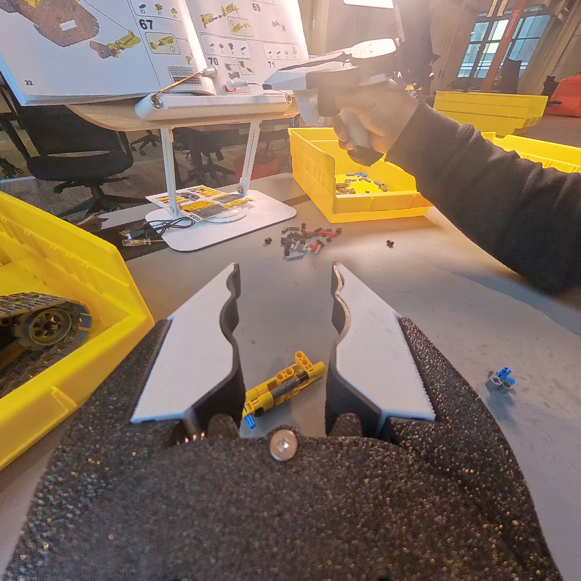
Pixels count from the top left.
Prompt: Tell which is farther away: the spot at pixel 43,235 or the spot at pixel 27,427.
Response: The spot at pixel 43,235

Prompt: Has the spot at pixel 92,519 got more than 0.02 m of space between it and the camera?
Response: Yes

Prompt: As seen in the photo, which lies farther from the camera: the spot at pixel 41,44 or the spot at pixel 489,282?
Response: The spot at pixel 489,282

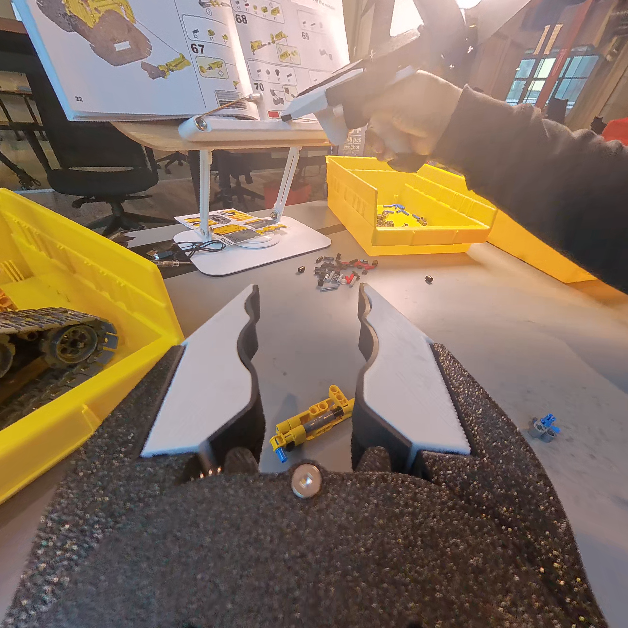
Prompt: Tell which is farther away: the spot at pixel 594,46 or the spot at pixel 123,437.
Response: The spot at pixel 594,46

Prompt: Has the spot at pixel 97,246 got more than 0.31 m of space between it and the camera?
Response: No

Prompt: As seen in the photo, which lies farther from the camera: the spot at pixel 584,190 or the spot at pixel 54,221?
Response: The spot at pixel 584,190

